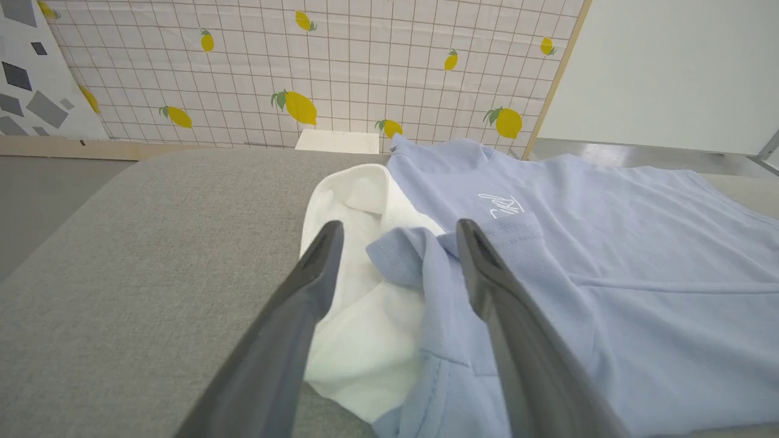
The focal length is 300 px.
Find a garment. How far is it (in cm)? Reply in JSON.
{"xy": [363, 354], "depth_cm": 15.8}
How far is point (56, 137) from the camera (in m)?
0.844
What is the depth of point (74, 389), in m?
0.150
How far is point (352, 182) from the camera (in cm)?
25.3
